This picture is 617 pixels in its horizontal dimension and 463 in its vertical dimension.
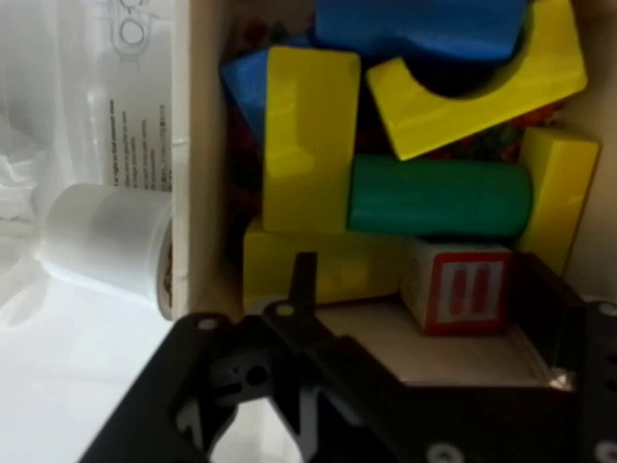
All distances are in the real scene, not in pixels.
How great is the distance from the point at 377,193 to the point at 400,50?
0.044m

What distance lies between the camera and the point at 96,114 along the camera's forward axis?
0.648ft

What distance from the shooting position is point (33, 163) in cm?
19.6

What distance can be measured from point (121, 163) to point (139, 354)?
0.091m

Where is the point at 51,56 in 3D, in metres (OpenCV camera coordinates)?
(-0.103, -0.070, 0.193)

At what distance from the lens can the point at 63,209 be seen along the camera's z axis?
0.170 meters

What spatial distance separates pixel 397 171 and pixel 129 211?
0.092 meters

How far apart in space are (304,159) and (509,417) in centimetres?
9.4

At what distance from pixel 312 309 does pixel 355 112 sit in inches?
2.47

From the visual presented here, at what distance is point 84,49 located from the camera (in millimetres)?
191

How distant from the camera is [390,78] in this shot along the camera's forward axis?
14.0 cm

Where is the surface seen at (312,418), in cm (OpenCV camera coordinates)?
(0.1, 4.0, 10.1)

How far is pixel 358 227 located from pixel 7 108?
6.16 inches

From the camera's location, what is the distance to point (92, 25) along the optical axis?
0.619 feet

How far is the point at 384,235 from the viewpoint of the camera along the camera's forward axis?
0.162 metres

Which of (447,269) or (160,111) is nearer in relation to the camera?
(447,269)

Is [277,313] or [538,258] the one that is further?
[538,258]

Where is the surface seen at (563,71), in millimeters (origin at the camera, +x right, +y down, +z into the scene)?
(78, -49, 141)

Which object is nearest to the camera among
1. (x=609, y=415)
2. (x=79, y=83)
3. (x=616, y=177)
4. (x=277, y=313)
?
(x=609, y=415)

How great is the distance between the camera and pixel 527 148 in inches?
6.35

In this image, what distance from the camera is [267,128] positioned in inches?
5.77

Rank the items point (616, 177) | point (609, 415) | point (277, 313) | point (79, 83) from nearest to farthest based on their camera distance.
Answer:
1. point (609, 415)
2. point (277, 313)
3. point (616, 177)
4. point (79, 83)

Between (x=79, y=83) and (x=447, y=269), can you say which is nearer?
(x=447, y=269)
